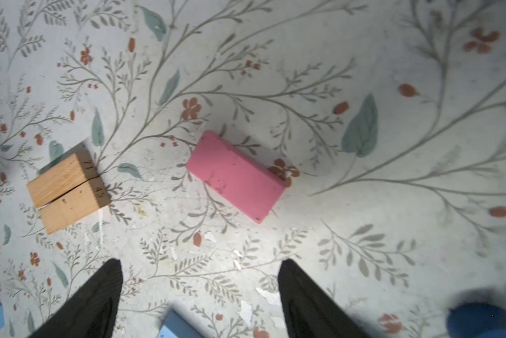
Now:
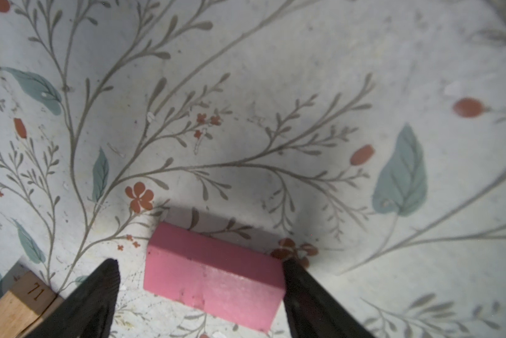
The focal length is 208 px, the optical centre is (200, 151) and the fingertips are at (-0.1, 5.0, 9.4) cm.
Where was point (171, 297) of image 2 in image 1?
[202, 178]
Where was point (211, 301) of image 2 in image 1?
[231, 186]
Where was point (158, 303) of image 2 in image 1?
[173, 197]
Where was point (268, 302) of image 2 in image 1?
[270, 195]
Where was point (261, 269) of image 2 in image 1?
[268, 172]
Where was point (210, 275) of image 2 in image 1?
[237, 165]
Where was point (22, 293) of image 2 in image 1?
[81, 159]
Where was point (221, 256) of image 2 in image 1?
[243, 156]
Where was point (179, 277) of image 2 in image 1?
[214, 163]
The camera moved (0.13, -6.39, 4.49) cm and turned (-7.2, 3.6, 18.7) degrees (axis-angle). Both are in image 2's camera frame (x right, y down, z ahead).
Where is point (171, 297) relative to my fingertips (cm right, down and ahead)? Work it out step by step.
In image 1: (202, 178)
Lens distortion: small
With the camera's turn undone = (202, 178) rotated by (7.2, -3.6, -18.7) degrees = (193, 152)
Parallax in y = 152 − 297 = -145 px
Pixels from centre = 152 − 151 = 1 px
Depth = (focal length × move down − pixels from centre × move ahead) ÷ parallax = (208 × (-6.39) − 1 × 4.49) ÷ (-145) = (-1329.12 − 4.49) ÷ (-145) = -1333.61 ÷ (-145) = 9.2 cm
Right of the camera ≈ -1.3 cm
Down from the camera ≈ 6.0 cm
From the fingertips = (right, down, depth) − fingertips = (-1.3, 6.0, 9.2) − (-0.1, 5.0, 9.4) = (-1.2, 1.0, -0.2) cm
Between the fingers? yes
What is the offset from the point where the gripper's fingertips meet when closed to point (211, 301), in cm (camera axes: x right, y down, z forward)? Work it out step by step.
In image 1: (231, 186)
Lens distortion: small
With the camera's turn undone = (231, 186) rotated by (7.2, -3.6, -18.7) degrees = (223, 150)
Parallax in y = 150 − 301 = -151 px
Pixels from centre = 150 − 151 = -1 px
Depth = (focal length × move down − pixels from centre × move ahead) ÷ parallax = (208 × (-6.39) − (-1) × 4.49) ÷ (-151) = (-1329.12 − (-4.49)) ÷ (-151) = -1324.63 ÷ (-151) = 8.8 cm
Right of the camera ≈ 0.5 cm
Down from the camera ≈ 5.9 cm
From the fingertips = (right, down, depth) − fingertips = (0.5, 5.9, 8.8) − (-0.1, 5.0, 9.4) = (0.6, 0.9, -0.6) cm
Between the fingers? yes
